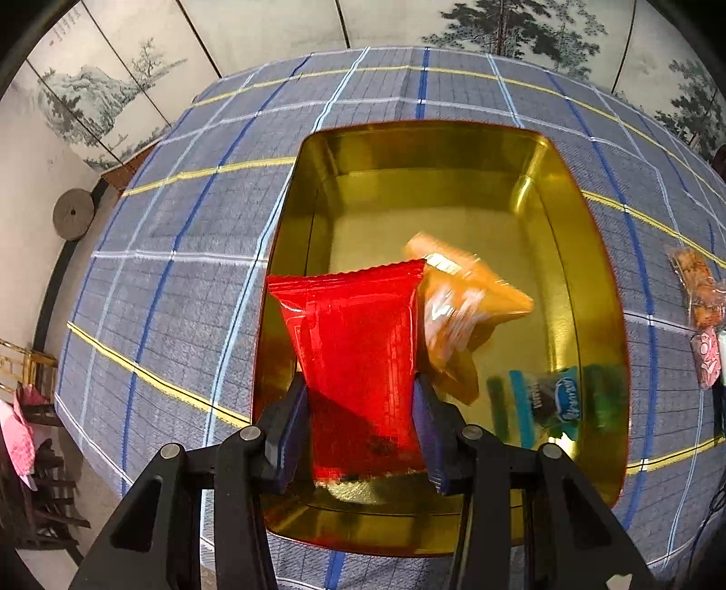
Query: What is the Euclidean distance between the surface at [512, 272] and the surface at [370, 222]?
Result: about 10.3 cm
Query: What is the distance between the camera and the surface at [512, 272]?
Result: about 16.2 cm
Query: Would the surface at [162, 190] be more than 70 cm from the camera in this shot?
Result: nope
